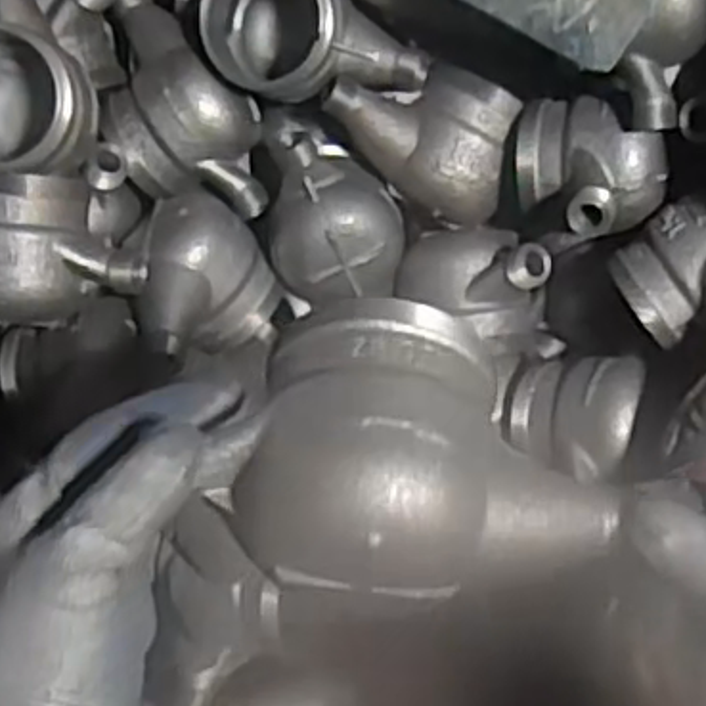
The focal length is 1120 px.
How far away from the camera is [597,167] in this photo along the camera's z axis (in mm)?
622

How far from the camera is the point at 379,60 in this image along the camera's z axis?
665mm

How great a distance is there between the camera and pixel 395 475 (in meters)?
0.317

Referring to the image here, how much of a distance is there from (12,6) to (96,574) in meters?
0.412

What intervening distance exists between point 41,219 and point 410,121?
22.0 cm

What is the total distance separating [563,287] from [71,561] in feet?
1.519

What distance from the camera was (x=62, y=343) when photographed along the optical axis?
0.660 m

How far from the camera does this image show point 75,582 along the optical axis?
0.304 meters

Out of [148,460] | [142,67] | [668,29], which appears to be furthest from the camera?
[142,67]

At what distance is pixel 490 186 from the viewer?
67.1cm

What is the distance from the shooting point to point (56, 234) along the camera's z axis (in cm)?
62.3

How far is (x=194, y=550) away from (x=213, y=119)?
1.255 feet

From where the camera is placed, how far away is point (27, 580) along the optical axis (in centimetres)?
30.5

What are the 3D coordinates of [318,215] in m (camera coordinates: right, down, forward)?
(-0.020, -0.081, 0.665)

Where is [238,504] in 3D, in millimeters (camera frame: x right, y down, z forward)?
(-36, 47, 351)

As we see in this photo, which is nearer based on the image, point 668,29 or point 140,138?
point 668,29

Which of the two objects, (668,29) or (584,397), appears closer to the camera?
(668,29)

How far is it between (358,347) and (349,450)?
40mm

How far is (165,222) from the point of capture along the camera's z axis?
0.673m

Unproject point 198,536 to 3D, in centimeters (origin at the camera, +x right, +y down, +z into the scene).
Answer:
(-4.9, 5.8, 35.4)

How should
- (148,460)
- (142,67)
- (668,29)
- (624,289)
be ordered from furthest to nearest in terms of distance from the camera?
(142,67) > (624,289) > (668,29) > (148,460)

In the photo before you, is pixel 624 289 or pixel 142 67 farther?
pixel 142 67

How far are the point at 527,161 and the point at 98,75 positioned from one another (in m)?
0.262
